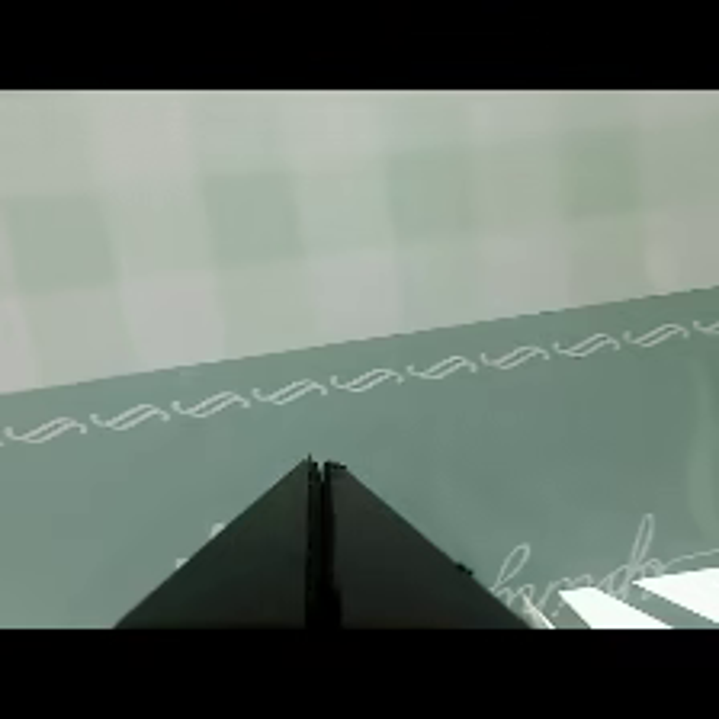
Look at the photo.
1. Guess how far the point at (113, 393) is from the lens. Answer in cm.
about 32.5 centimeters
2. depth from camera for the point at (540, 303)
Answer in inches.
about 13.7 inches
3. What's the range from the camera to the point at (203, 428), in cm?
about 33.3 centimeters
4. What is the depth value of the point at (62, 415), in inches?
about 12.7 inches
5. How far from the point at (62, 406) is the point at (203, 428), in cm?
about 5.9 centimeters
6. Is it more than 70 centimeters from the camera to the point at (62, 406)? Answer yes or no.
no
